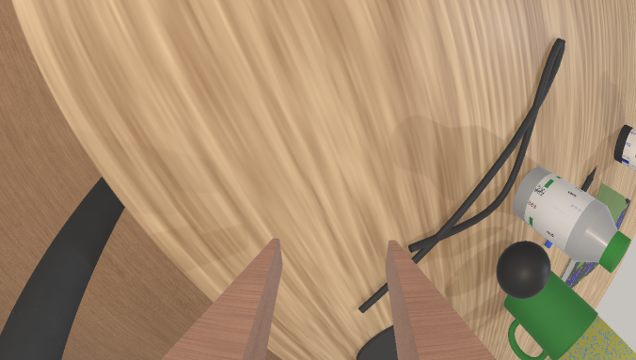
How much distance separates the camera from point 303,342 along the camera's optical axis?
8.44 inches

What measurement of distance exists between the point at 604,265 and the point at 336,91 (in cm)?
22.5

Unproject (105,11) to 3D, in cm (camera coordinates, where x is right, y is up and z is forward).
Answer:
(-9.3, 7.4, 9.0)

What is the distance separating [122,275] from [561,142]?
1.596 meters

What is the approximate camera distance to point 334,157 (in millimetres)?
151

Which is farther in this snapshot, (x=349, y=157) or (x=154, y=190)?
(x=349, y=157)

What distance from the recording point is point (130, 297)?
121.9cm

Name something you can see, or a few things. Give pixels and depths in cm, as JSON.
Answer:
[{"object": "ball", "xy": [523, 270], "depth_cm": 20.2}, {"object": "mug", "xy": [549, 320], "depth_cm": 23.2}, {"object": "bottle", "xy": [569, 219], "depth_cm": 15.9}, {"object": "coaster", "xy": [378, 352], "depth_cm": 24.9}]

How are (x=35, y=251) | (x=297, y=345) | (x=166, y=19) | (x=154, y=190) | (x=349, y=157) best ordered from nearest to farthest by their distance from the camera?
(x=166, y=19) → (x=154, y=190) → (x=349, y=157) → (x=297, y=345) → (x=35, y=251)

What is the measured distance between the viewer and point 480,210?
0.670 ft

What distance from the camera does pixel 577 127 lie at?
0.206 m

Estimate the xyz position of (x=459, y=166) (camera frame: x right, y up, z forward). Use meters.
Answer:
(0.094, 0.009, 0.179)

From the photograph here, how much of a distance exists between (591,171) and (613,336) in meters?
1.394

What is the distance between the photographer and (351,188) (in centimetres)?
16.2

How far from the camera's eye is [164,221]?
140mm

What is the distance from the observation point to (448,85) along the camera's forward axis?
0.494ft

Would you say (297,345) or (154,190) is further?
(297,345)

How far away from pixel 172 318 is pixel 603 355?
87.01 inches
